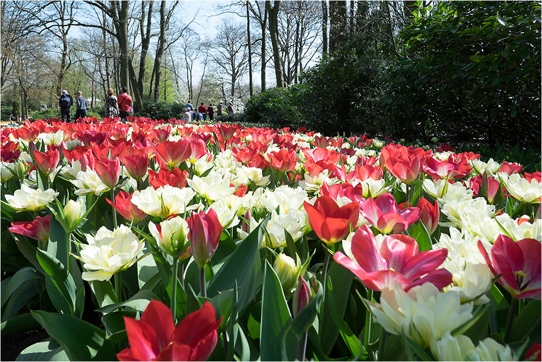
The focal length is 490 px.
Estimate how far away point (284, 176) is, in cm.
73.1
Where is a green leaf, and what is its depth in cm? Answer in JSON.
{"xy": [341, 302], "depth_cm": 55.2}
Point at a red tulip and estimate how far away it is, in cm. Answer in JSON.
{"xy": [394, 262], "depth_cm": 52.7}
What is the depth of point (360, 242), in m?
0.527
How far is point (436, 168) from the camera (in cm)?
68.8
